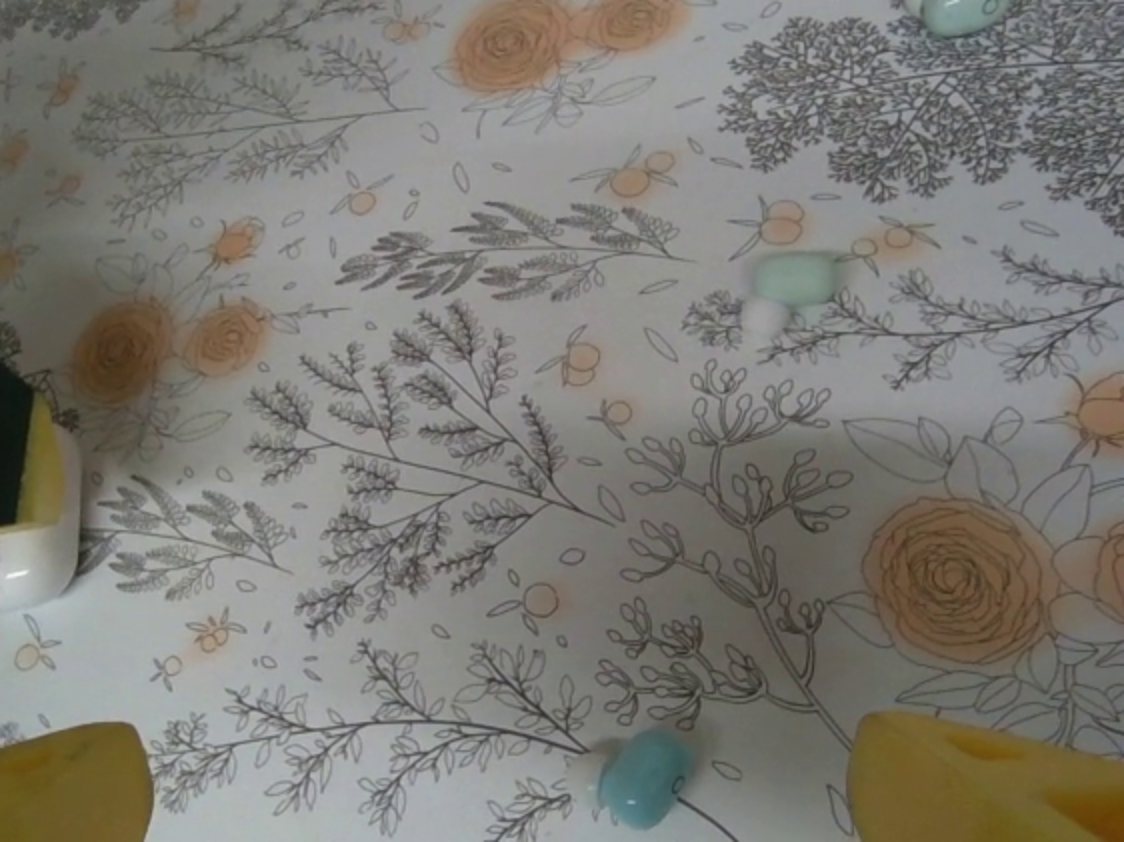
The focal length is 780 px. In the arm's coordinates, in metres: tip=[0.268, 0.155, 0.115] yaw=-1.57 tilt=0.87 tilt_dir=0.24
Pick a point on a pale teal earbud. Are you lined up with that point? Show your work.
Pale teal earbud: at (975, 9)
Where the gripper would land if lowered vertically: (607, 768)
Offset right in the image ≈ 0.119 m
Offset up in the image ≈ 0.194 m
Image right, in the arm's axes = (cos(yaw), sin(yaw)) = (cos(-1.57), sin(-1.57)) = (0.001, -1.000)
Image up, in the arm's axes = (-sin(yaw), cos(yaw)) = (1.000, 0.001)
Move = offset right × image right + offset up × image up = 0.119 × (0.001, -1.000) + 0.194 × (1.000, 0.001) = (0.194, -0.119) m
New position = tip + move = (0.268, 0.155) + (0.194, -0.119) = (0.462, 0.036) m
Distance to move = √(0.194² + (-0.119)²) = 0.228 m
Lined up (within 0.02 m)? 0.228 ≥ 0.02, so no
